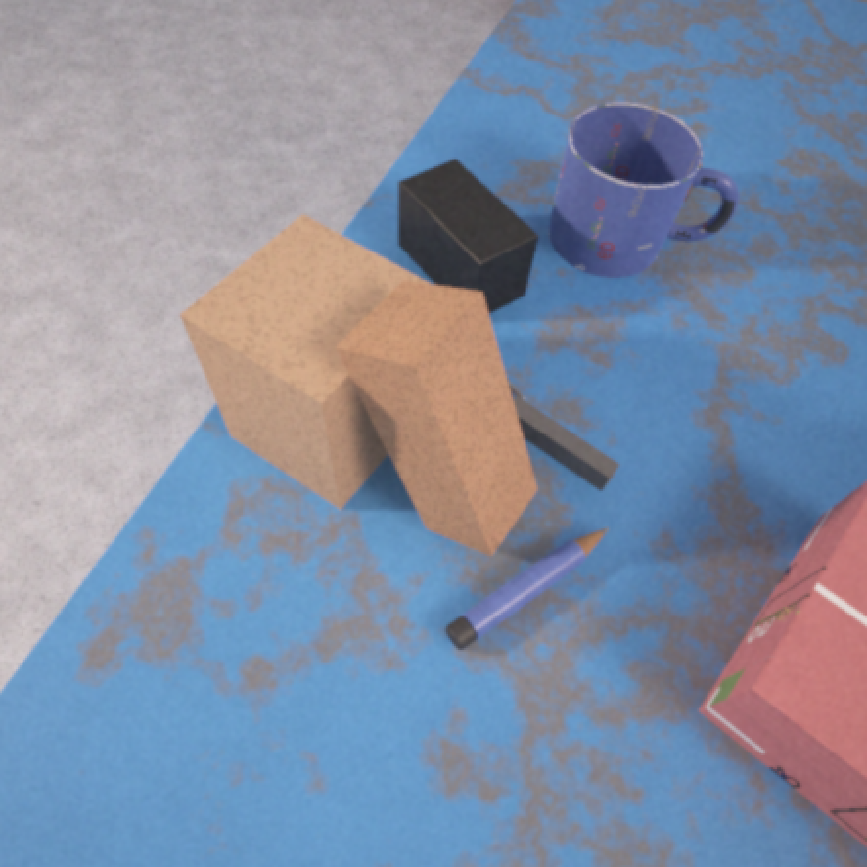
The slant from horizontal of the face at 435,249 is 90°.
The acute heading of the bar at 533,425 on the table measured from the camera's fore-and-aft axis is 55°.
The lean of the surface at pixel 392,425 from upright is 0°.
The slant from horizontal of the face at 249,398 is 90°.
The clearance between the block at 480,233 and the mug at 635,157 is 4.2 cm.
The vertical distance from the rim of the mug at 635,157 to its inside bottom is 6.4 cm.
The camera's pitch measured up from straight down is 33°.
